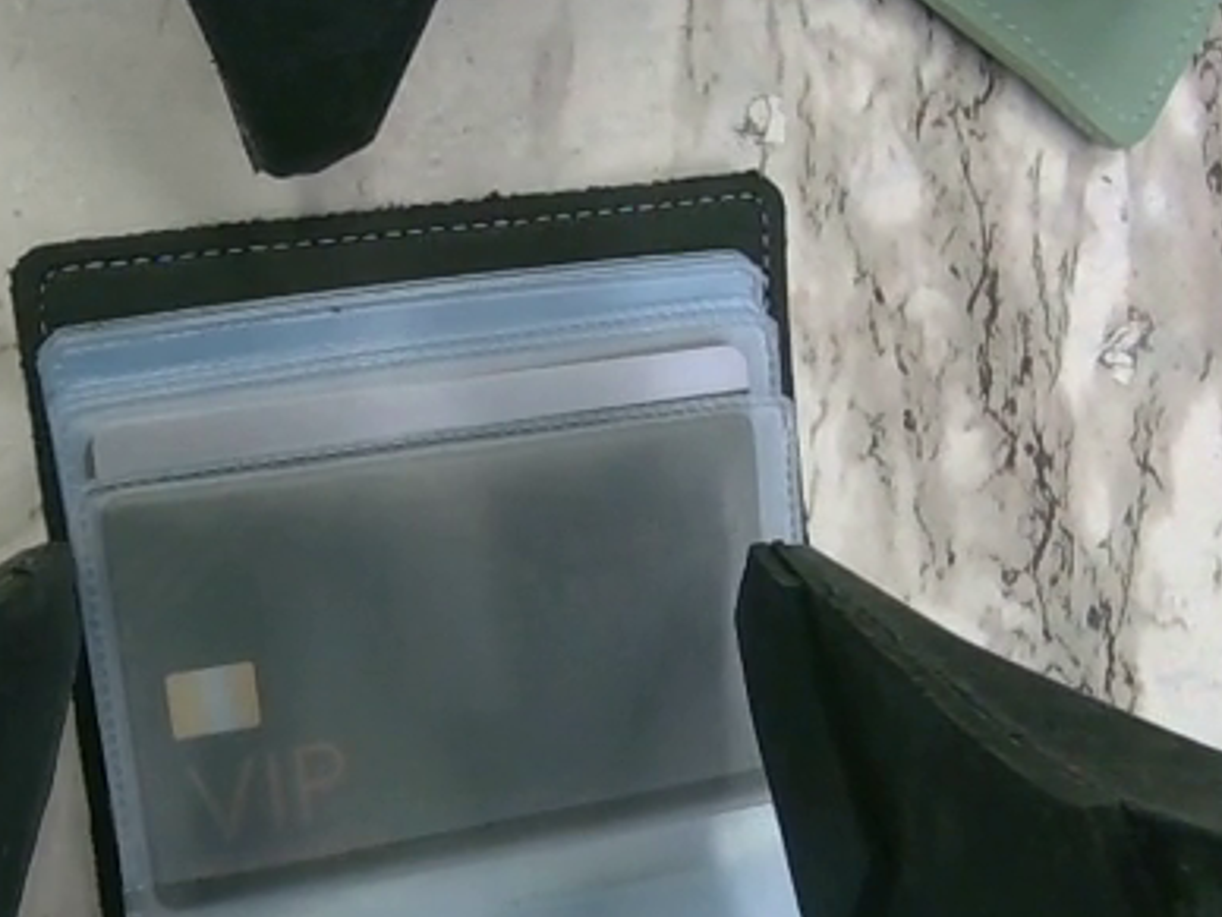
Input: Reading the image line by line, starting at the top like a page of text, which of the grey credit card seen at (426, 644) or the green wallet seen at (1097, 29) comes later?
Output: the grey credit card
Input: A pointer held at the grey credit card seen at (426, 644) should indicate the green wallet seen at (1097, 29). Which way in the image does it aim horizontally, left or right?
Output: right
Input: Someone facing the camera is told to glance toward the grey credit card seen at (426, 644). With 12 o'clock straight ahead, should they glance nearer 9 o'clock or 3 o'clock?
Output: 3 o'clock
